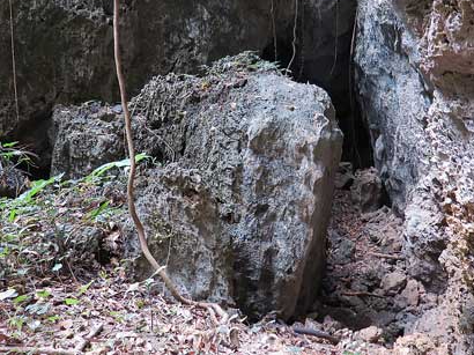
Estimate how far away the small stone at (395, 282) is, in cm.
425.0
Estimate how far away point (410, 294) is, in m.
4.117
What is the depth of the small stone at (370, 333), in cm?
319.6
